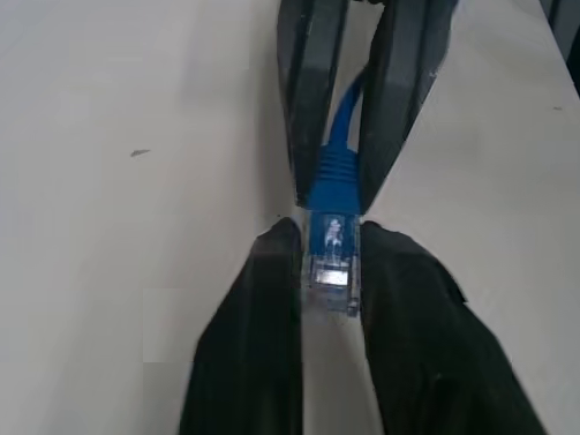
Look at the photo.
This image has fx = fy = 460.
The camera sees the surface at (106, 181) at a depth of sixteen centimetres.
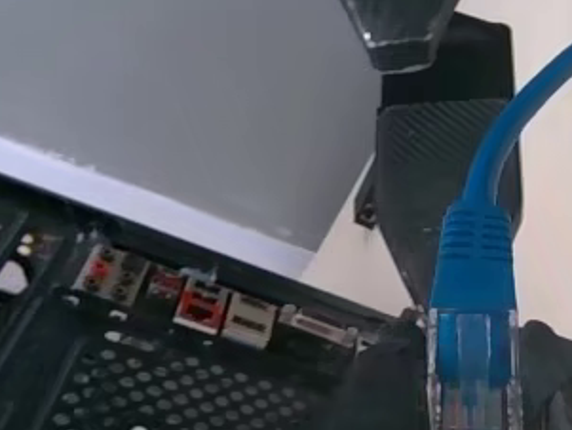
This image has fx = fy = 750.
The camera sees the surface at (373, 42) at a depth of eight centimetres.
